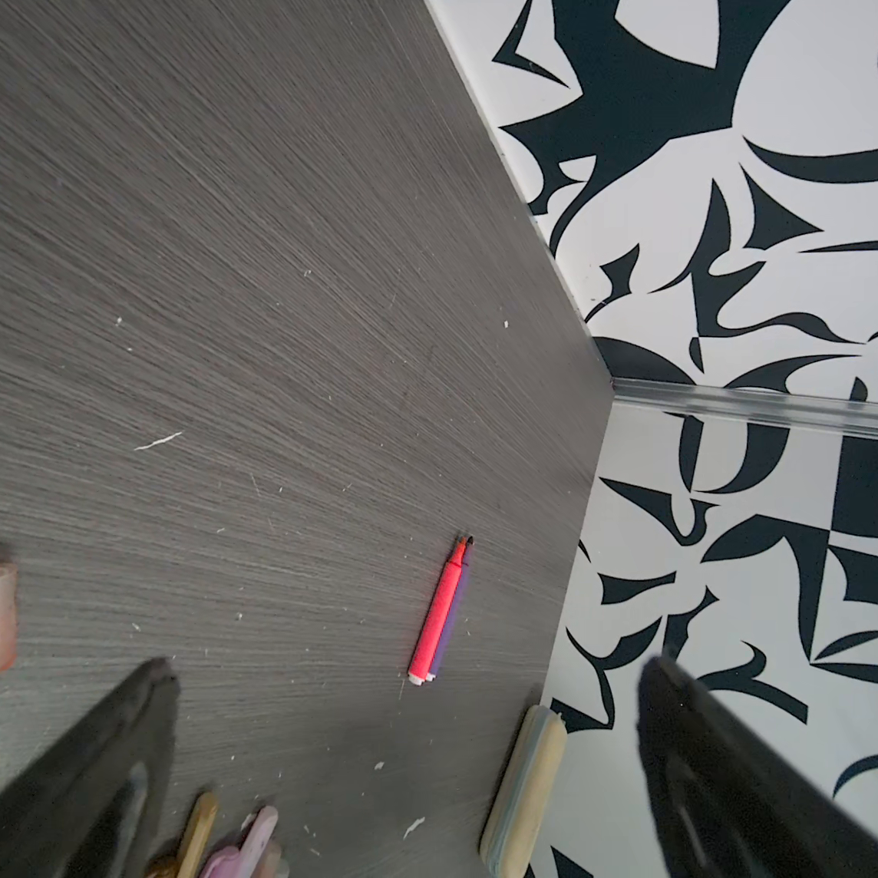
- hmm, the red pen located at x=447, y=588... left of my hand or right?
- Relative to the gripper, the red pen located at x=447, y=588 is on the right.
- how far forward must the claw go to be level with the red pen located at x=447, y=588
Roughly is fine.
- Counting only the direction the gripper points, the red pen located at x=447, y=588 is ahead of the jaw tips by 28 cm.
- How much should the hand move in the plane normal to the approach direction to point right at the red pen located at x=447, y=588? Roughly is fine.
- In gripper coordinates, pointing the fingers straight at the red pen located at x=447, y=588 calls for a shift of 5 cm to the right and 27 cm down.
